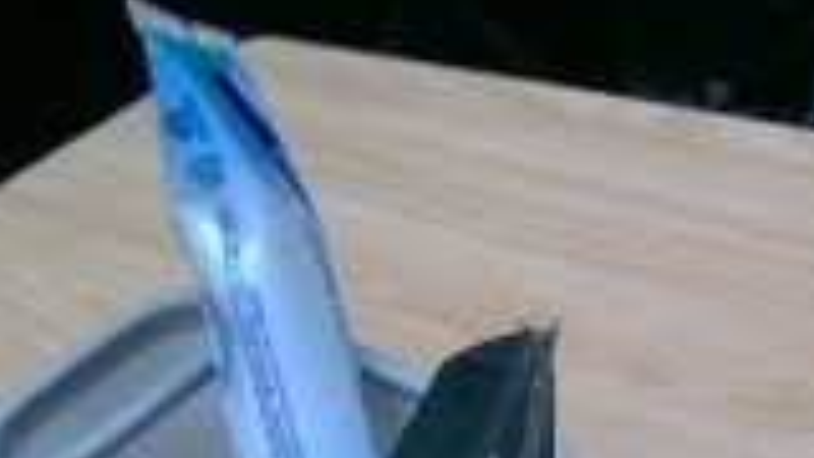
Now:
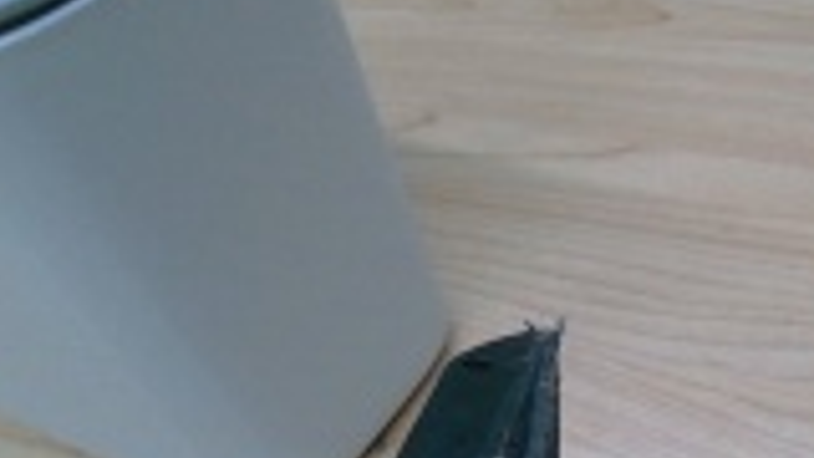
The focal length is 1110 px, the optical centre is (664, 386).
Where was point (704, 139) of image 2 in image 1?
out of view
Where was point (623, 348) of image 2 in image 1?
out of view
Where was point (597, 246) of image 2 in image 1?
out of view
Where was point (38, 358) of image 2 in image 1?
out of view
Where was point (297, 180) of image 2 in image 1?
out of view
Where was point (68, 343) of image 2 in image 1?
out of view
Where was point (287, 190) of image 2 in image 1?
out of view
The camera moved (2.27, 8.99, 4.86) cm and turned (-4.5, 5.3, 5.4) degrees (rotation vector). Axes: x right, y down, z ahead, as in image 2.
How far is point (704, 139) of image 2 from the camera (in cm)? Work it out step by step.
Same point in image 1: out of view, so can't triangulate
Depth ~ 28.8 cm
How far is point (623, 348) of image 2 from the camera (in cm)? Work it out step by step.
Same point in image 1: out of view, so can't triangulate
Depth ~ 24.3 cm
